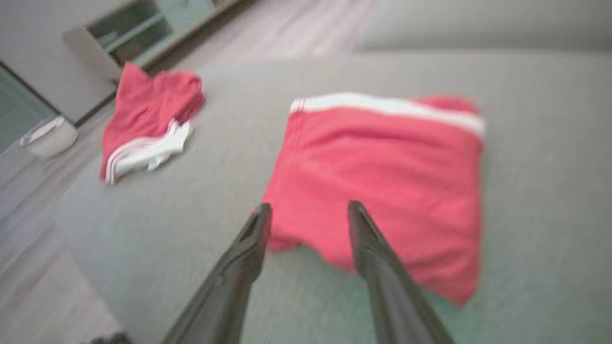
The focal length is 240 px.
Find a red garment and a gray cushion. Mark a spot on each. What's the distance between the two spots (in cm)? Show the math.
Red garment: at (383, 152), depth ≈ 17.2 cm
Gray cushion: at (149, 228), depth ≈ 27.9 cm
Offset in the image plane ≈ 25.4 cm
Depth offset = 27.9 - 17.2 = 10.7 cm
Straight-line distance = sqrt(offset in the image plane^2 + depth offset^2) = sqrt(25.4^2 + 10.7^2) = 27.6 cm
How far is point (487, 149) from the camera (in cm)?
19.1
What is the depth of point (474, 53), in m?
0.285
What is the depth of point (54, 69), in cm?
157.7
